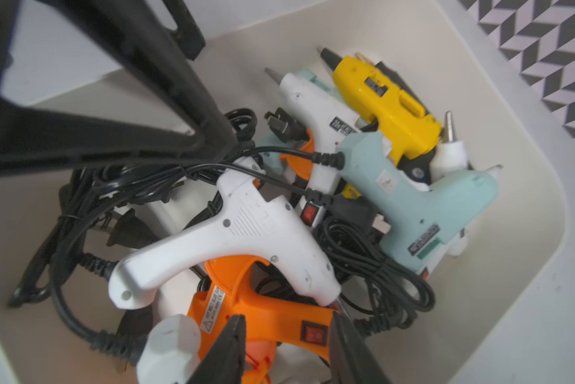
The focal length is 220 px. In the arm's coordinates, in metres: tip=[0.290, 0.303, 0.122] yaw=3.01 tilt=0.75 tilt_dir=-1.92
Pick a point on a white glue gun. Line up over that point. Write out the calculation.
White glue gun: at (257, 228)
Where the gripper would land: (257, 300)
Gap right in the image ~ -0.003 m
Gap up in the image ~ 0.038 m
Image right, in the arm's axes = (cos(yaw), sin(yaw)) = (cos(3.01), sin(3.01)) = (-0.991, 0.131)
Image up, in the arm's axes = (-sin(yaw), cos(yaw)) = (-0.131, -0.991)
Move = gap right * image right + gap up * image up = -0.003 * (-0.991, 0.131) + 0.038 * (-0.131, -0.991) = (-0.002, -0.038) m
New position = tip + move = (0.290, 0.303) + (-0.002, -0.038) = (0.288, 0.265) m
Distance to move = sqrt((-0.002)**2 + (-0.038)**2) = 0.038 m
Lined up before the move (within 0.02 m)? 0.038 >= 0.02, so no
